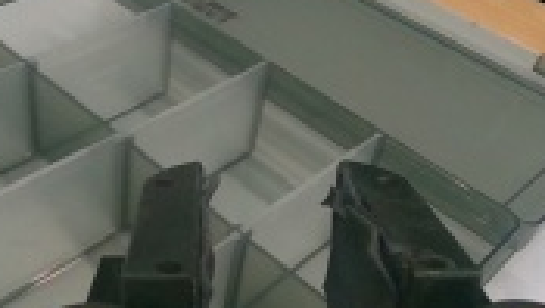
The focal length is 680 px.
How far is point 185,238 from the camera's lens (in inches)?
3.16

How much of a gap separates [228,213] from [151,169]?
5.1 cm

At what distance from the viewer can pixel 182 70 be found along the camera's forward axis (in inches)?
10.53

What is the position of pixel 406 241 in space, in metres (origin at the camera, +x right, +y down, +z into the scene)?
(0.016, 0.010, 0.081)

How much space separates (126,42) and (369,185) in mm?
170

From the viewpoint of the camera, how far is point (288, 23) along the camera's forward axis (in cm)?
33.7

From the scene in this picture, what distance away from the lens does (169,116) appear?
0.205 m

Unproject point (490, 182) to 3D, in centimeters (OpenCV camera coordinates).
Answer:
(8.4, 1.1, 27.2)

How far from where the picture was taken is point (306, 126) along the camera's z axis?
23.4 centimetres

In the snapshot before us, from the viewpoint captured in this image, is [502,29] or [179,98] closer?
[179,98]

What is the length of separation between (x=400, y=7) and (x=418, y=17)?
0.011 metres

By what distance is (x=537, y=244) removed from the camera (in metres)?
0.248

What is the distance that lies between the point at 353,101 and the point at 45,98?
0.453ft

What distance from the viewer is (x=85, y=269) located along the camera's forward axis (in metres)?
0.206

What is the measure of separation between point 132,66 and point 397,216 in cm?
18.6

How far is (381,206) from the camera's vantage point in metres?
0.090

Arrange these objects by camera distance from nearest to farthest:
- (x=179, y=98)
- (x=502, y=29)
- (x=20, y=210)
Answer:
(x=20, y=210), (x=179, y=98), (x=502, y=29)

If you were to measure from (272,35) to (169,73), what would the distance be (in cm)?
7.2

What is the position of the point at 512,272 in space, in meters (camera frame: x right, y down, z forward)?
(0.081, 0.040, 0.236)

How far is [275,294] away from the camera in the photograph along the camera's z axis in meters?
0.175

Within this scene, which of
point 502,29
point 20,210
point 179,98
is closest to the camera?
point 20,210
